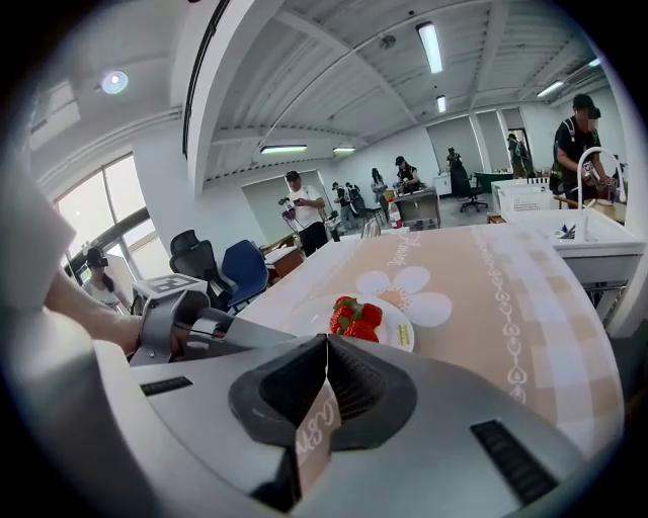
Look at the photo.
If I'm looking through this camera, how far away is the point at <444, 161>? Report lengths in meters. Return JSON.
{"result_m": 3.64}
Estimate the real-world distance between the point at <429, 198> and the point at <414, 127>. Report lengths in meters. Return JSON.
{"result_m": 3.43}
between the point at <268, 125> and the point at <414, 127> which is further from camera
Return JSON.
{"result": "point at <414, 127>"}
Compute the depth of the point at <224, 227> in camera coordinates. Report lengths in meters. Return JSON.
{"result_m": 3.37}
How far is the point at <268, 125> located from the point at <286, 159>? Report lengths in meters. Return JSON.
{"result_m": 1.87}
